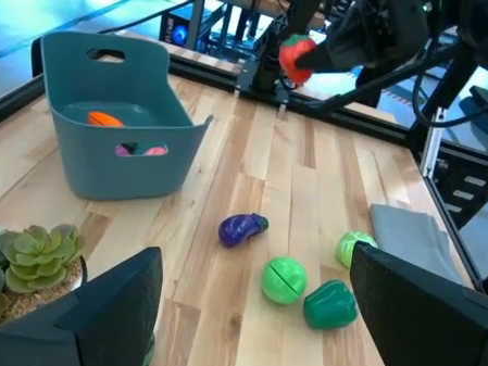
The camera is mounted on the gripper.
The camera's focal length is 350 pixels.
Tell me the along-axis distance from the gripper's tips to the purple eggplant toy at (x=241, y=226). [mm] Around 298 mm.
How much more must the gripper move forward for its fingers to be level with the dark green toy pepper at (x=330, y=313)? [mm] Around 205 mm.
Please say if the dark green toy pepper at (x=330, y=313) is on the left or right of the tool. Right.
From the wrist camera, does the round lime-green toy at (x=285, y=277) show up left or right of the gripper? Right.
Give the depth of the round lime-green toy at (x=285, y=277) relative to the camera. [mm] Around 371 mm.
Please report the up or down distance, in the wrist camera image, between the gripper's pointing line and the dark green toy pepper at (x=330, y=313). [mm] Down by 180 mm.
